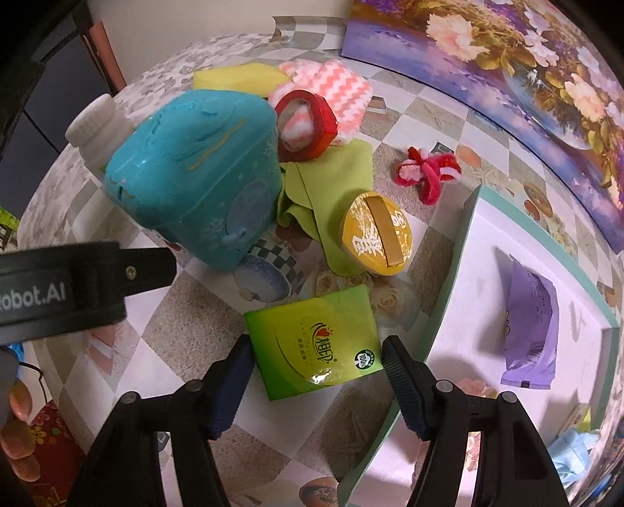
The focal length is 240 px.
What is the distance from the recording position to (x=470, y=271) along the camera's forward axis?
5.71 inches

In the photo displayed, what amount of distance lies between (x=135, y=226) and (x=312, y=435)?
215 millimetres

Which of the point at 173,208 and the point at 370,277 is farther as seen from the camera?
the point at 370,277

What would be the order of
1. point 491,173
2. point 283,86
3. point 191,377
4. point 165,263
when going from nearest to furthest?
point 165,263, point 191,377, point 283,86, point 491,173

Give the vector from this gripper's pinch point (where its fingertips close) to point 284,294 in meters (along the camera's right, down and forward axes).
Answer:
(-0.021, -0.024, 0.018)

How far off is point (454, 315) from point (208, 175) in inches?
6.22

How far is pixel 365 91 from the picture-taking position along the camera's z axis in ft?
0.633

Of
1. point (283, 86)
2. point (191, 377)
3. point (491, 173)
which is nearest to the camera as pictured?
point (191, 377)

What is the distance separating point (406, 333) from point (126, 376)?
20.5 cm

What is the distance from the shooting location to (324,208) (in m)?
0.151

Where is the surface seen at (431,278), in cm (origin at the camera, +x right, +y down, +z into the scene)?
(7.8, 0.3, 14.8)

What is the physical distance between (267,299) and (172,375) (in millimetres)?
86

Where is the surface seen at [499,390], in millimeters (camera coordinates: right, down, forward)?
(131, 83, 118)

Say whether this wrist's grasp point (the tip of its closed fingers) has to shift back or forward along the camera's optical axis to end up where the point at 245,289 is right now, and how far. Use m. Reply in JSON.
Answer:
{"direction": "forward", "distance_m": 0.019}

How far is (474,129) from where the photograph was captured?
0.200 m

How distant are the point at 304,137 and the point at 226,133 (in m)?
0.093

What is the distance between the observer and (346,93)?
19.1cm

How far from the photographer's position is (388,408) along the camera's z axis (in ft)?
0.407

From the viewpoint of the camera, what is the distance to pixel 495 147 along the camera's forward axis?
0.192 metres

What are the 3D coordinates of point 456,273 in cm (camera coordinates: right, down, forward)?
(7.7, -0.1, 11.5)

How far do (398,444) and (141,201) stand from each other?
0.183 meters

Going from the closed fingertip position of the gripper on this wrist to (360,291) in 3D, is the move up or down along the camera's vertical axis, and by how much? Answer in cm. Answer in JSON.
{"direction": "up", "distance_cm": 2.8}

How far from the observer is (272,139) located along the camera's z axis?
98 millimetres

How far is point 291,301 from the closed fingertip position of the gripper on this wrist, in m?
0.031

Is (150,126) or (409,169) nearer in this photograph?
(150,126)

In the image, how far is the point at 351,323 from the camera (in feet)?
0.375

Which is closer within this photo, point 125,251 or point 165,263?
point 125,251
